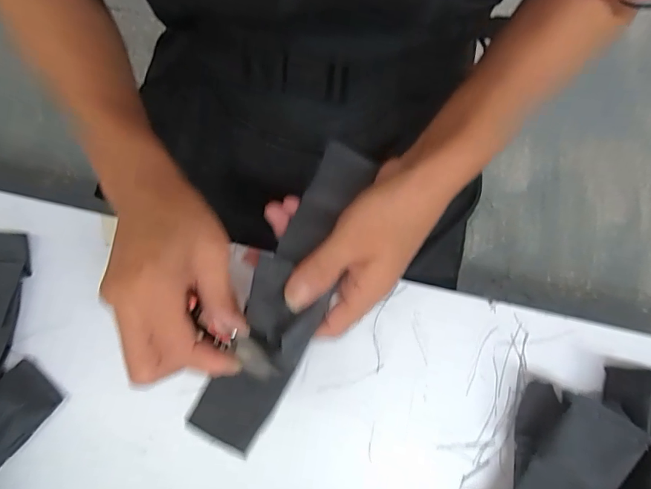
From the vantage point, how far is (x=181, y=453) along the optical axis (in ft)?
1.30

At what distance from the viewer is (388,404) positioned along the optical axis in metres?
0.34

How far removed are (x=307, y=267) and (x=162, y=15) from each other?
0.22m

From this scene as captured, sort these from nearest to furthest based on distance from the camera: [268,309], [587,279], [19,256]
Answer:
[268,309] < [19,256] < [587,279]

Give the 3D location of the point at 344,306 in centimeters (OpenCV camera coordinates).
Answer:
(1.1, 3.7, 25.9)

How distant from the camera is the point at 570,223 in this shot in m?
1.23

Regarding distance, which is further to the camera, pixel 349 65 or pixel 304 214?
pixel 349 65

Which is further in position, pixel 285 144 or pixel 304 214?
pixel 285 144

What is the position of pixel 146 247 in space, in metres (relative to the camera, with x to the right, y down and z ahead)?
(-0.089, 0.002, 0.217)

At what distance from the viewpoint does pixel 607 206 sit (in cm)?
124.3

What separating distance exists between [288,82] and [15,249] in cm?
25.9

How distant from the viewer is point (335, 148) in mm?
287

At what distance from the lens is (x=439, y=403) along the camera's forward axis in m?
0.33

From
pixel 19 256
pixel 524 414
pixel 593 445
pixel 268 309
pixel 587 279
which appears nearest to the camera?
pixel 268 309

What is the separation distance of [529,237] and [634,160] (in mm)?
435

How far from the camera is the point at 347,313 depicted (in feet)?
0.85

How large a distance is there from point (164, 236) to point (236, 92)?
17.6 cm

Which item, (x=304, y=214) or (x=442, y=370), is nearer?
(x=304, y=214)

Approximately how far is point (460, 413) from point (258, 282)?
19.3cm

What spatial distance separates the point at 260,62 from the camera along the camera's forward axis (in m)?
0.32

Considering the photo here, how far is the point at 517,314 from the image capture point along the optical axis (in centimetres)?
34.6

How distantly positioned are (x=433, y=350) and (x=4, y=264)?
13.78 inches

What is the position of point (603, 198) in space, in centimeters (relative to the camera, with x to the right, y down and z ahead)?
(80.4, -13.2, 124.6)
